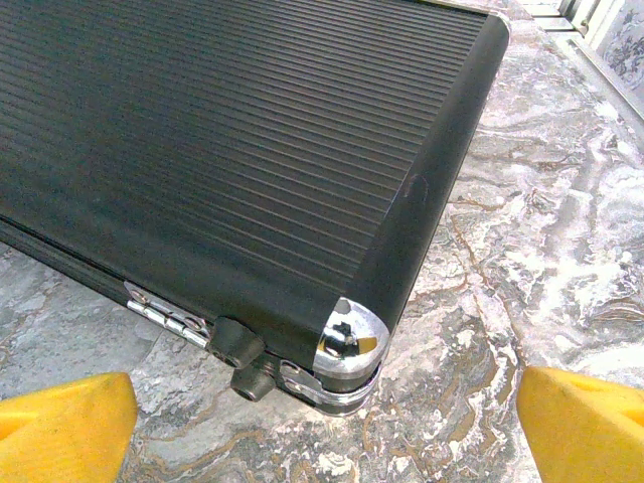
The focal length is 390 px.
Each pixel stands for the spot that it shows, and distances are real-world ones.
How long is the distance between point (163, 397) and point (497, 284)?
0.151 meters

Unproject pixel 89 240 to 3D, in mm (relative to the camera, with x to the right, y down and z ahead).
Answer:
(-69, 0, 115)

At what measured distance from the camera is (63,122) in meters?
0.137

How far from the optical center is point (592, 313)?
0.175 meters

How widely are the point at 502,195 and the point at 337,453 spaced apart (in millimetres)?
158

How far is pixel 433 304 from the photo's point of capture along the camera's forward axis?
17.5cm

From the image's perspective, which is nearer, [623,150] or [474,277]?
[474,277]

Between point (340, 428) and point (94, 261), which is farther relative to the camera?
point (340, 428)

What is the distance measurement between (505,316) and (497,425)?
0.155 ft

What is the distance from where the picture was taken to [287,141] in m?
0.134

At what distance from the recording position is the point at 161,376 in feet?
0.502

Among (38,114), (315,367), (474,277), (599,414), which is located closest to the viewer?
(599,414)

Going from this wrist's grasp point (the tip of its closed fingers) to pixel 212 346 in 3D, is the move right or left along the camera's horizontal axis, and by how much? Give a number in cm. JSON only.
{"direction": "left", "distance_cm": 3.1}

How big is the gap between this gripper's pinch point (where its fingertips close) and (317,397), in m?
0.034

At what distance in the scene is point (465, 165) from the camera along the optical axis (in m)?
0.231

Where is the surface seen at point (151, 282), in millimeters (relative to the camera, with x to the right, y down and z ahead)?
(-49, 12, 112)

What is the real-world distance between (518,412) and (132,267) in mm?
110

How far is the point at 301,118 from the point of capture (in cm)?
14.1

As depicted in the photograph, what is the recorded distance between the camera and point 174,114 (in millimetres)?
141

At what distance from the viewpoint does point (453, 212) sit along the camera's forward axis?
0.209 m

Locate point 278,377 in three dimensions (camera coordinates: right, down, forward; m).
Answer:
(-0.015, 0.044, 0.127)

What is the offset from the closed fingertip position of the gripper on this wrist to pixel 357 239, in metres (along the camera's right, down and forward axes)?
(0.009, -0.036, 0.020)

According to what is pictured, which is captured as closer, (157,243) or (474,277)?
(157,243)

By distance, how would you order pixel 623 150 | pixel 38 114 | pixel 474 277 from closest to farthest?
pixel 38 114
pixel 474 277
pixel 623 150

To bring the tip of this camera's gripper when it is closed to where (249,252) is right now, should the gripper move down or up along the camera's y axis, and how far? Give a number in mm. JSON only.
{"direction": "up", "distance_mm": 33}

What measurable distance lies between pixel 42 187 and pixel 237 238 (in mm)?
66

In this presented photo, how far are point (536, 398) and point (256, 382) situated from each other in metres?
0.081
